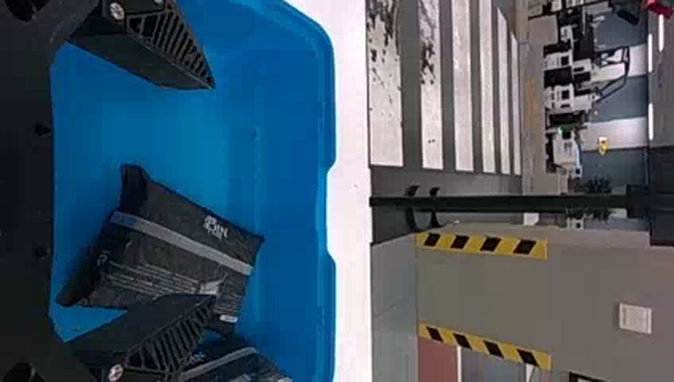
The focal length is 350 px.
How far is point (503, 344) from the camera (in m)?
2.03
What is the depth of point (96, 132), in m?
0.23
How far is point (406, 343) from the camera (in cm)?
223.2
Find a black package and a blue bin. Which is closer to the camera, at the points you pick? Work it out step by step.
Black package: pixel (169, 250), depth: about 24.9 cm
Blue bin: pixel (232, 142), depth: about 31.1 cm
Compare the depths: 24.9 < 31.1
Answer: black package
